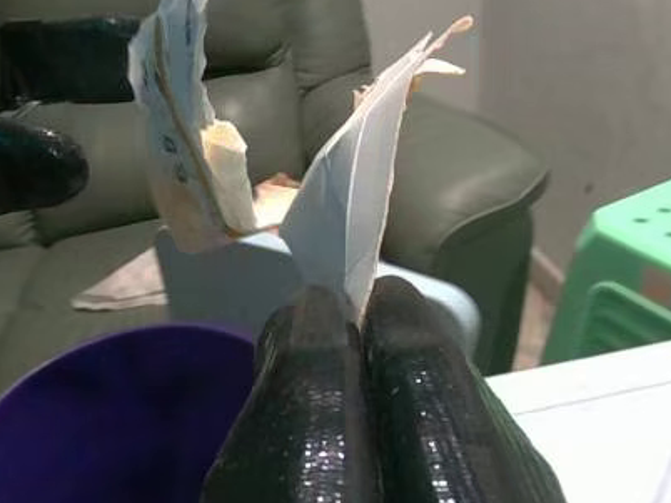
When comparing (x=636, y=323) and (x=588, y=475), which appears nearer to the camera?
(x=588, y=475)

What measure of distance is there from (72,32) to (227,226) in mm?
106

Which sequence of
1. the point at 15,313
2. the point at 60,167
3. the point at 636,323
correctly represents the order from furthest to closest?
the point at 15,313 → the point at 636,323 → the point at 60,167

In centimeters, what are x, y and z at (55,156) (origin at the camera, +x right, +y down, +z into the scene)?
(-6.9, -2.3, 16.4)

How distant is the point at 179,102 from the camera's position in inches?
7.06

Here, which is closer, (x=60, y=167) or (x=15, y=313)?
(x=60, y=167)

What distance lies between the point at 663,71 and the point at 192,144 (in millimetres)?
1143

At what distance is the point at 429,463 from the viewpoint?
0.060 m

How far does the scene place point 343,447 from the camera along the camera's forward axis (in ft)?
0.196

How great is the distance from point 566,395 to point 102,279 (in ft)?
2.804

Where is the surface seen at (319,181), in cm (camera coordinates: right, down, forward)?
(-0.3, -1.1, 11.0)

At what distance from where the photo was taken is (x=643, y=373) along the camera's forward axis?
0.337 meters

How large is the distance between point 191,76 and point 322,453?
0.448 feet

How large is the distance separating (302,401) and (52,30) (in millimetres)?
219

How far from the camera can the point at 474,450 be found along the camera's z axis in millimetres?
61

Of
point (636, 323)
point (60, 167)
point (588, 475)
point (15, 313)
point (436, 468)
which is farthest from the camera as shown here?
point (15, 313)

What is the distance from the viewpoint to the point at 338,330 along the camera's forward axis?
0.254ft

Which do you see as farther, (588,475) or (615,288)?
(615,288)

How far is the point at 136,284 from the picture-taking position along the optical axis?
1.022m

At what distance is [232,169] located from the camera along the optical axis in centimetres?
18.4

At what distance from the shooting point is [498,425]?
2.54 inches

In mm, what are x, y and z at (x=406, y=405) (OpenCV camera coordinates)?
(7, 15, 67)

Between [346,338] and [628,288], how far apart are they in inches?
29.55
